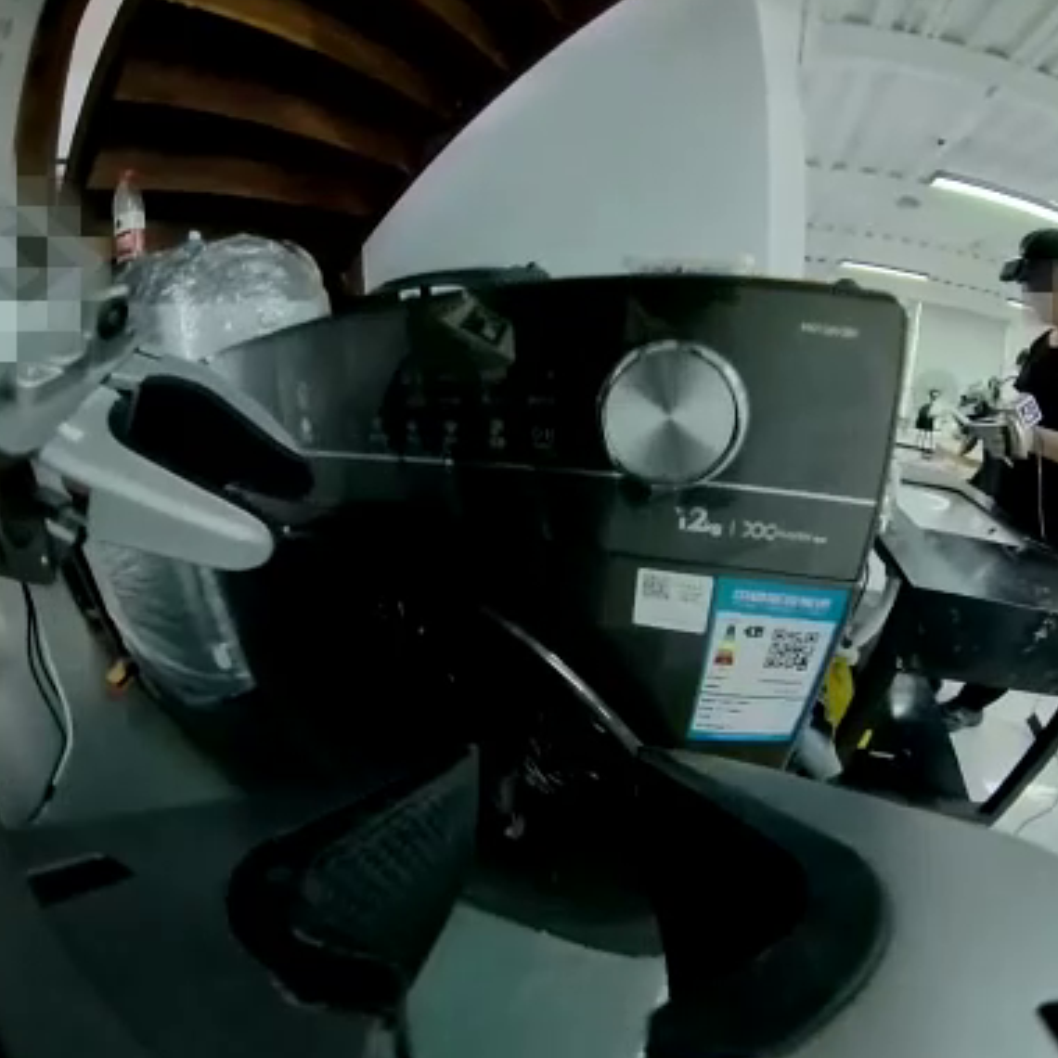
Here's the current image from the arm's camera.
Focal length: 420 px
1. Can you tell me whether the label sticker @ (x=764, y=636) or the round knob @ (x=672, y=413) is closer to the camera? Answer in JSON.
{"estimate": "round knob"}
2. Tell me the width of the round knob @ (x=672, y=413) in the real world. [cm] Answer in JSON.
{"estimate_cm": 6.4}
